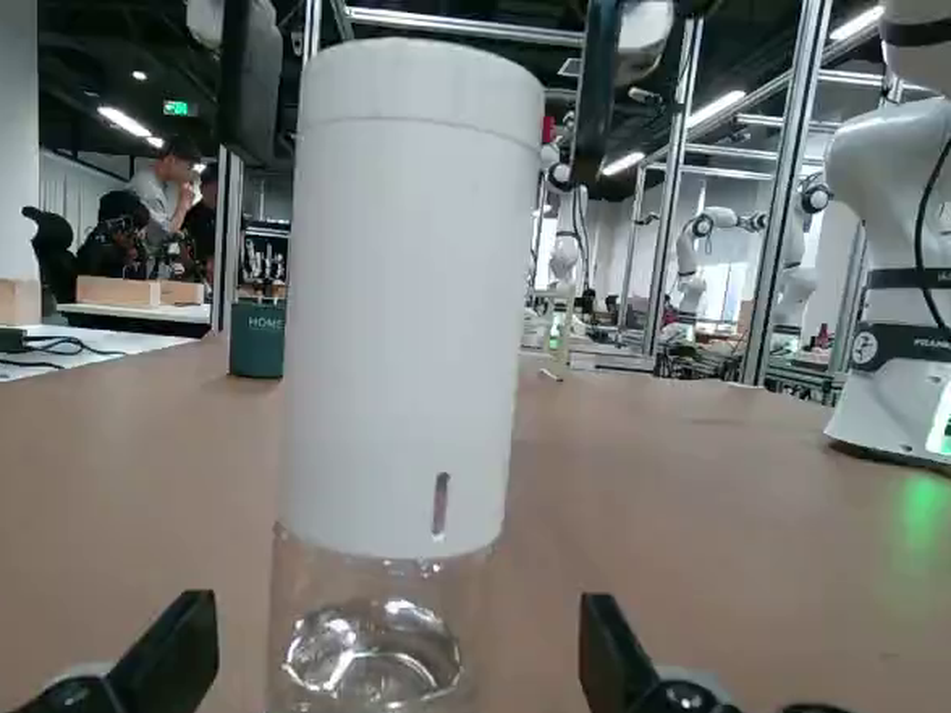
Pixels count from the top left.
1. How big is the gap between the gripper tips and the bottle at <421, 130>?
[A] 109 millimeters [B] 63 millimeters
A
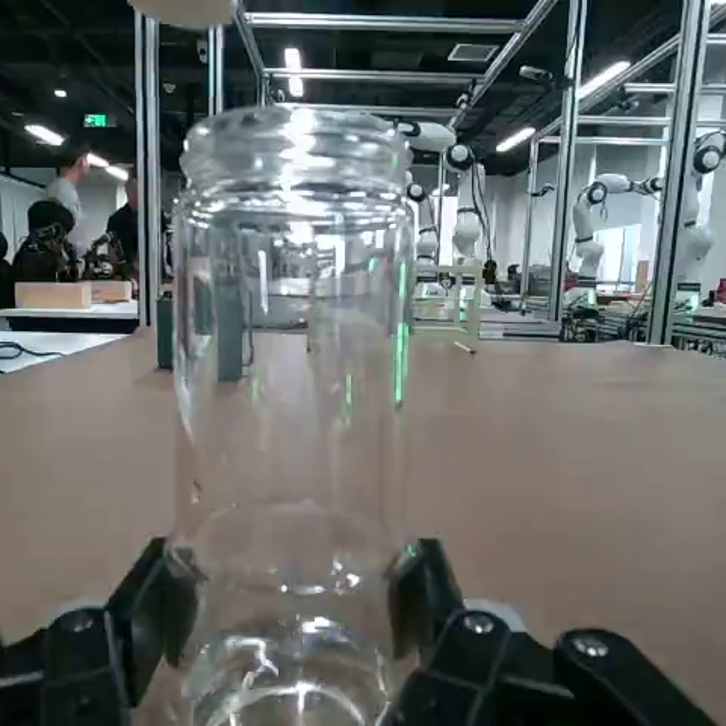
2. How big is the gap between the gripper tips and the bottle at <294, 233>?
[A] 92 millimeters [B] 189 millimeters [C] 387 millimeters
A
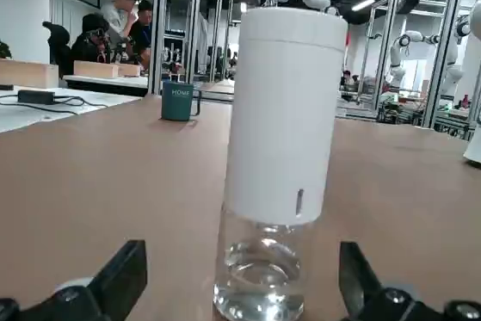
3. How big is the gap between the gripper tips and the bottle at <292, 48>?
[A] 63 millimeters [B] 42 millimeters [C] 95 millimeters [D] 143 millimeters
C
